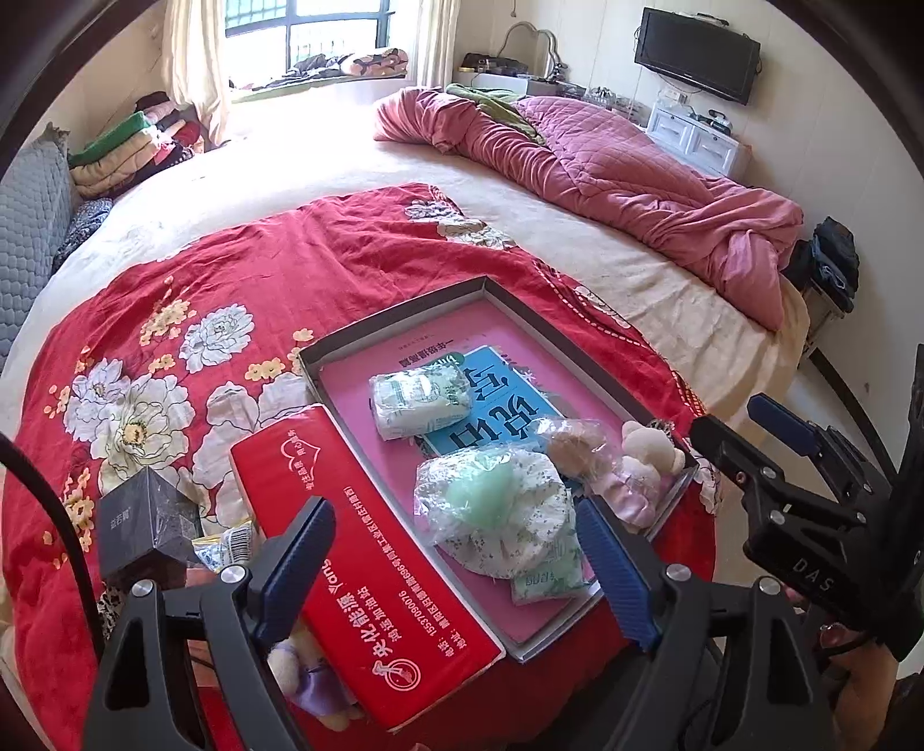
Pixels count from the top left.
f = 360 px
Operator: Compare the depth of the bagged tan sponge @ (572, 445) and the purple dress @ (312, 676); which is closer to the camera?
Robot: The purple dress.
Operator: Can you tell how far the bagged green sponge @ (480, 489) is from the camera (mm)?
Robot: 202 mm.
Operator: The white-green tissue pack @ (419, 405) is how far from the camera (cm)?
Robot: 27.3 cm.
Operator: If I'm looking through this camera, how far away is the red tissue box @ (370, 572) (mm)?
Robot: 152 mm.
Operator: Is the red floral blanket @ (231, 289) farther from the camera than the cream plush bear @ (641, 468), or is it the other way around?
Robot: The red floral blanket.
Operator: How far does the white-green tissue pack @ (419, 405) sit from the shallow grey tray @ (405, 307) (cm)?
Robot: 12.5 cm.
